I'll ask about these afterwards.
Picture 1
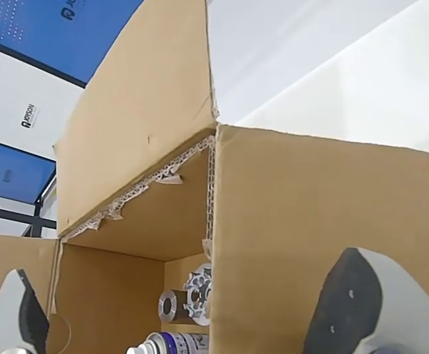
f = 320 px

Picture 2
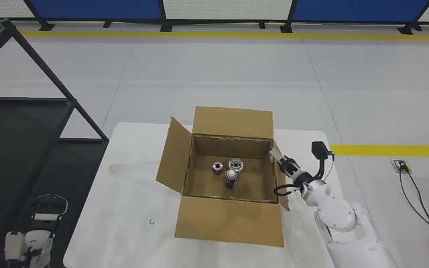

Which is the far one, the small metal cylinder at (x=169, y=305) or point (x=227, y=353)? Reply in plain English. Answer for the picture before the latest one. Looking at the small metal cylinder at (x=169, y=305) and point (x=227, y=353), the one further back is the small metal cylinder at (x=169, y=305).
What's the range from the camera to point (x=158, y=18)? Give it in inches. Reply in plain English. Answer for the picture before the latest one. Point (x=158, y=18) is at a depth of 9.4 in.
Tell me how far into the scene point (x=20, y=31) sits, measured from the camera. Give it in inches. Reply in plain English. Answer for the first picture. Along the camera's viewing axis, point (x=20, y=31) is 98.4 in out.
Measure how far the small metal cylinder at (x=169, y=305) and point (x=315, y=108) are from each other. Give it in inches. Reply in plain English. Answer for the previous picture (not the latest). Taking depth into account, the small metal cylinder at (x=169, y=305) and point (x=315, y=108) are 10.7 in apart.
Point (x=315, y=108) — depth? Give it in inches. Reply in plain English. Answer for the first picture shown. Along the camera's viewing axis, point (x=315, y=108) is 13.0 in out.
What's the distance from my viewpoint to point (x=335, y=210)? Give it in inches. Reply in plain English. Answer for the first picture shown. In camera coordinates, point (x=335, y=210) has a depth of 5.7 in.
